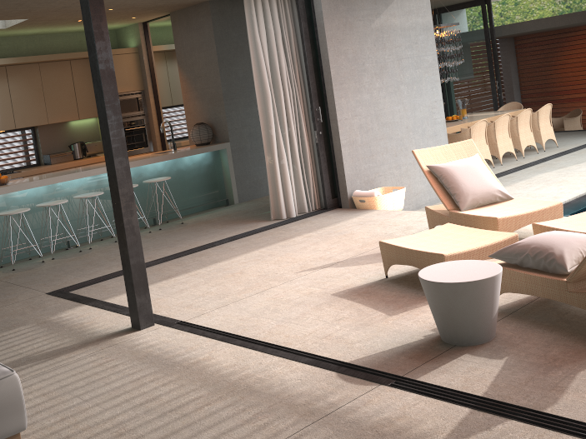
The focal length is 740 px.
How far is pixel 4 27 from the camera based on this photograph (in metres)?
9.90

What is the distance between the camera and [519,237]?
6.60m

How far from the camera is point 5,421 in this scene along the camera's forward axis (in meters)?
3.56

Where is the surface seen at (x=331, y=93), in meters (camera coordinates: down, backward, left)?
(-1.54, -8.93, -0.47)

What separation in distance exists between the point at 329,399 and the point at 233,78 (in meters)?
7.43

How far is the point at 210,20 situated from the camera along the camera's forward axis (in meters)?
10.3

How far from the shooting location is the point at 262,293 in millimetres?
5932

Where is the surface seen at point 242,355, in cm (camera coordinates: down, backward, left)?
(82, -458, 31)

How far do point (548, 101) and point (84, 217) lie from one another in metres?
15.4

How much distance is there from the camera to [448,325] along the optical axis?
4.32 m

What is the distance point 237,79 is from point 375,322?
645cm

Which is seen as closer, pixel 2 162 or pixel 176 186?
pixel 176 186

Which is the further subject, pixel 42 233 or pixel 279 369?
pixel 42 233

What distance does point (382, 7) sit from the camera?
31.1 ft

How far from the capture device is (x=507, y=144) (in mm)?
12984

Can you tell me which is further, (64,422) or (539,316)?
(539,316)

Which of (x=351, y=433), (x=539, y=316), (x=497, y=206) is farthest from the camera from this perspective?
(x=497, y=206)

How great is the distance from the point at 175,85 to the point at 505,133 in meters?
5.80

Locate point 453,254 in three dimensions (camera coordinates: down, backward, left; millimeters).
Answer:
(235, -5241, -1112)

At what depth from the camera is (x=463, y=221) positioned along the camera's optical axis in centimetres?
654

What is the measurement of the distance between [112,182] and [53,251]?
3598 millimetres

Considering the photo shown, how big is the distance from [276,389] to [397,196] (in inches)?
212

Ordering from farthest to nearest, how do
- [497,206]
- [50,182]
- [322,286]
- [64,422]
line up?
[50,182], [497,206], [322,286], [64,422]
